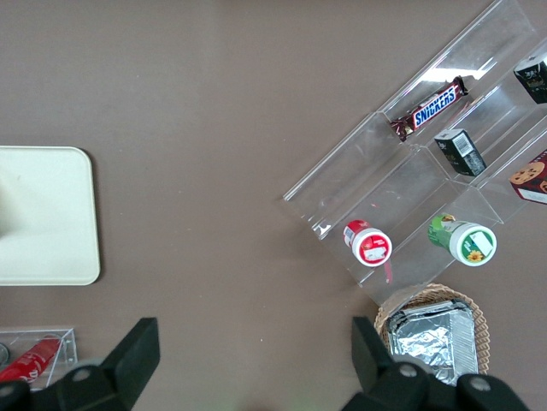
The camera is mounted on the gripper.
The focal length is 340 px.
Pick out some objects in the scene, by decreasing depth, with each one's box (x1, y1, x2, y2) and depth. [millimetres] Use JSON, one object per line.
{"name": "clear plastic bin", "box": [284, 113, 412, 239], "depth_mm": 612}
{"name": "clear plastic bin", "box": [360, 188, 501, 313], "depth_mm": 609}
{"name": "silver foil package", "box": [387, 299, 478, 385], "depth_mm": 603}
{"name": "chocolate bar", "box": [391, 76, 468, 141], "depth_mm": 548}
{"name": "small black box", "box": [435, 128, 486, 176], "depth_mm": 480}
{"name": "red white round container", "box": [344, 220, 392, 267], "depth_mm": 441}
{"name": "green white round container", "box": [428, 214, 497, 266], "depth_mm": 420}

